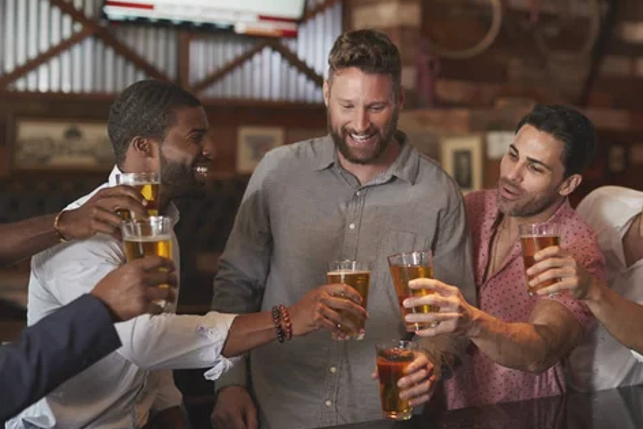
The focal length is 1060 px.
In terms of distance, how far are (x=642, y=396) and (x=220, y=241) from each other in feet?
15.4

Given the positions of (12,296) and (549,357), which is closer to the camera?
(549,357)

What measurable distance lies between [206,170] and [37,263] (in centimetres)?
52

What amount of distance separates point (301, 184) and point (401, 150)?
0.30m

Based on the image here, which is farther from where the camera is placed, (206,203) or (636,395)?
(206,203)

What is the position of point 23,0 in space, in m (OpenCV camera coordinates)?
(-2.02, -1.45, 7.22)

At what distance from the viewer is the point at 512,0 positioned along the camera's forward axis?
329 inches

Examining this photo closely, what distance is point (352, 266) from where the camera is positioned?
2.51m

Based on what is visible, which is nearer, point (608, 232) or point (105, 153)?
point (608, 232)

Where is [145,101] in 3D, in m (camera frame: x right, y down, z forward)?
(-0.43, -0.28, 2.60)

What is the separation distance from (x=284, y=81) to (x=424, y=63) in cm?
121

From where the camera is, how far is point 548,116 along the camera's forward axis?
2.91 m

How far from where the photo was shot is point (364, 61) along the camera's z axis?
280 cm

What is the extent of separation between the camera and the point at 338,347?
295 centimetres

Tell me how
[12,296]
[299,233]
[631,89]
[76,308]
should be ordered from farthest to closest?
[631,89], [12,296], [299,233], [76,308]

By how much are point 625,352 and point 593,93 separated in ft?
20.6

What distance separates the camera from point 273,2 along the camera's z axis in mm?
7765

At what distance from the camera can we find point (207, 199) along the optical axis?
23.6 ft

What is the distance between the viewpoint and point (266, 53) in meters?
8.09

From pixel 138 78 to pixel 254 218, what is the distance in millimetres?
4898

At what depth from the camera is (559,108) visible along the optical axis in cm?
294

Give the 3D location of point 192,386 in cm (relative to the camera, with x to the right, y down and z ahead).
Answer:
(-48, 64, 393)

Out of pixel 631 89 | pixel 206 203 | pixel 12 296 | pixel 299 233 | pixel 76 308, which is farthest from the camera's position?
pixel 631 89
